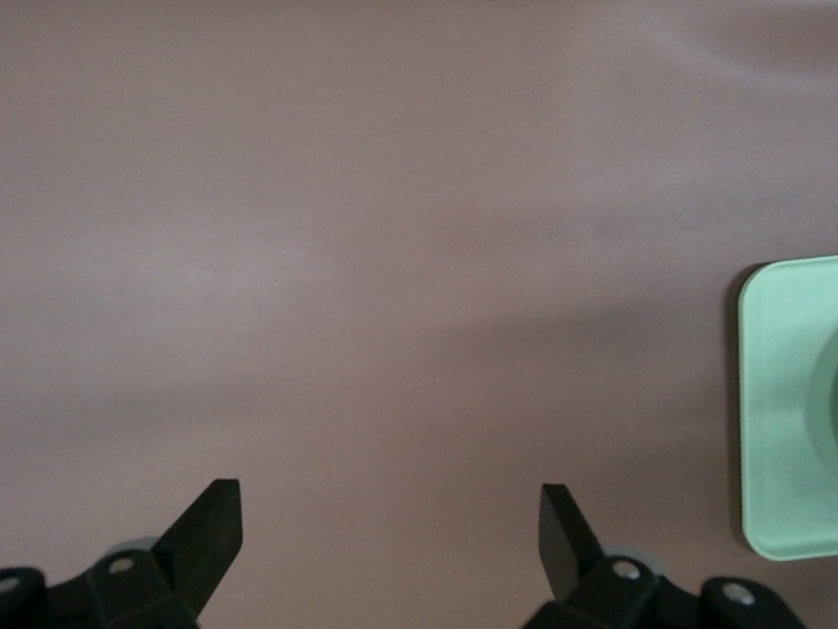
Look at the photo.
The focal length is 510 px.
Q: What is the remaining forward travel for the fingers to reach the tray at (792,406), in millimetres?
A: 271 millimeters
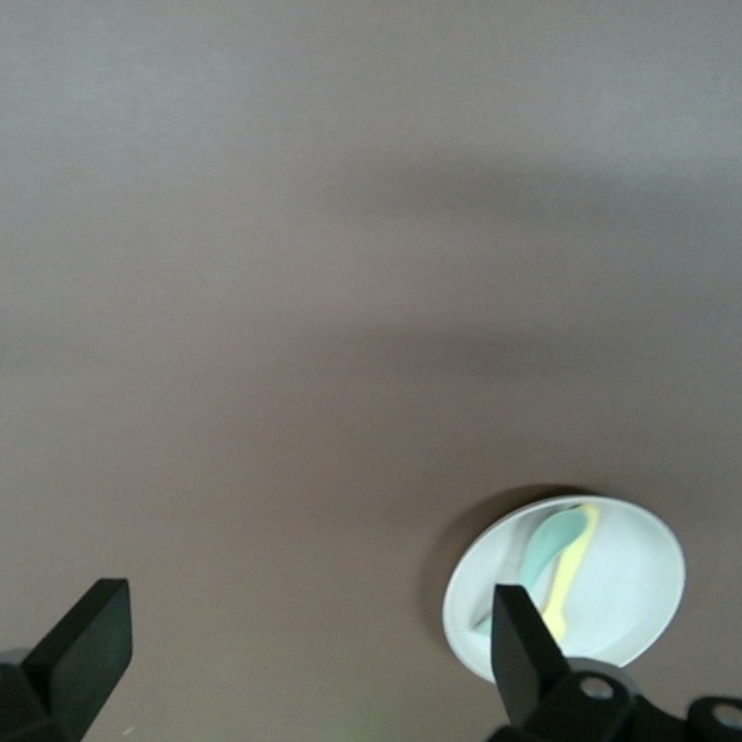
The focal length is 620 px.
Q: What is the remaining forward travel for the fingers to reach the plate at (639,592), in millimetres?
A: 338 millimeters
